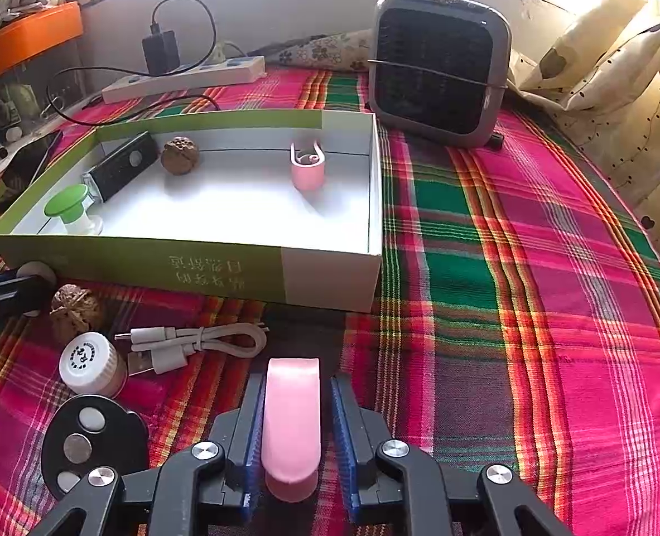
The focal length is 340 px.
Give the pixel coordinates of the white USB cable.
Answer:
(192, 343)

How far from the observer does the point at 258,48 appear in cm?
47.7

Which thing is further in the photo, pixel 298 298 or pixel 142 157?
pixel 142 157

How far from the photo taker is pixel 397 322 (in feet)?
0.488

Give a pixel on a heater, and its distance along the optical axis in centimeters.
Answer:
(437, 69), 23.4 centimeters

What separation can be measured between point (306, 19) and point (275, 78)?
14.0cm

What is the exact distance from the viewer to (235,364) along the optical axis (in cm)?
13.2

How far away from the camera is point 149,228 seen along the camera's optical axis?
0.618 feet

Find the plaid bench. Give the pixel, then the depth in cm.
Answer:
[549, 315], 15.4 cm

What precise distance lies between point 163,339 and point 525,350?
0.161 meters

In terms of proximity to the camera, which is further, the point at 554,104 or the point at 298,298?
the point at 554,104

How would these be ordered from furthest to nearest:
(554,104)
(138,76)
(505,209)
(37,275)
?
(138,76) > (554,104) > (505,209) > (37,275)

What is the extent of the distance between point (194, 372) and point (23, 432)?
0.095 metres

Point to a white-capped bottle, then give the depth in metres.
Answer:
(91, 365), 0.106 metres

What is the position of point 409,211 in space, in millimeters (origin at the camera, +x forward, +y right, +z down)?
(207, 49, -35)

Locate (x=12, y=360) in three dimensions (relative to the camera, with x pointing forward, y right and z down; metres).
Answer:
(0.119, -0.169, 0.046)

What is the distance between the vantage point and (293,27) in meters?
0.452

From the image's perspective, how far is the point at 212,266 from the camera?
138 mm

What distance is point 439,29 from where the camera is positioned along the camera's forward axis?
0.692 feet

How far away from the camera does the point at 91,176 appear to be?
0.627 feet

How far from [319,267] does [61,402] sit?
5.17 inches
